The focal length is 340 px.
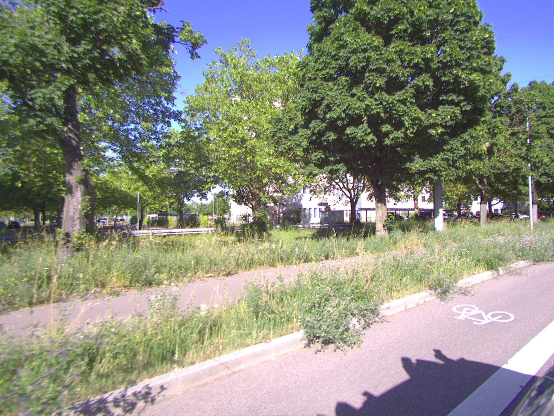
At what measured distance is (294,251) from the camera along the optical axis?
9.39m

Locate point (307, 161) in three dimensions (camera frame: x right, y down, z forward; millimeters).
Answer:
(1291, -1879, 14487)

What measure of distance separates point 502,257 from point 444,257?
1581 mm

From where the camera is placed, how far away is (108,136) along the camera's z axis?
805 inches

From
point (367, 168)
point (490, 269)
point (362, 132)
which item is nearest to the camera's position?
point (490, 269)

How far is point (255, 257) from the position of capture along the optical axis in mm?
8697

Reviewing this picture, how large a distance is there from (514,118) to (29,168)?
2563 cm

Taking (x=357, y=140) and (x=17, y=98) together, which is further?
(x=357, y=140)

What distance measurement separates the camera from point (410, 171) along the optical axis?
13.2 meters

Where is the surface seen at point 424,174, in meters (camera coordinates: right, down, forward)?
(5.30, -1.16, 12.31)

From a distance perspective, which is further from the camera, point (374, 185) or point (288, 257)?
point (374, 185)

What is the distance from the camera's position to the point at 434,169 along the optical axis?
1220 cm

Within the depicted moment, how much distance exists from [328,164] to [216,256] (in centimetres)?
734

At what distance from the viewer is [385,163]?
45.3 feet

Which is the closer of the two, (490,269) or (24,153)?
(490,269)

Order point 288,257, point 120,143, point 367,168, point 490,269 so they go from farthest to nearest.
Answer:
point 120,143 > point 367,168 > point 288,257 > point 490,269

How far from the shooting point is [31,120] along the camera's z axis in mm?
6310

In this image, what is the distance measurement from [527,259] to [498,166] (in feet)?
47.3

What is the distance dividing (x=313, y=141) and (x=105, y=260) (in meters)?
11.6

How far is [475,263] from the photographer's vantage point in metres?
7.82

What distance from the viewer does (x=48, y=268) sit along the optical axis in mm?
5968

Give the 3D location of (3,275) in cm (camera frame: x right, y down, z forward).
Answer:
(-462, 109, 583)

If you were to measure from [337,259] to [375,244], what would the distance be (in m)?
2.89
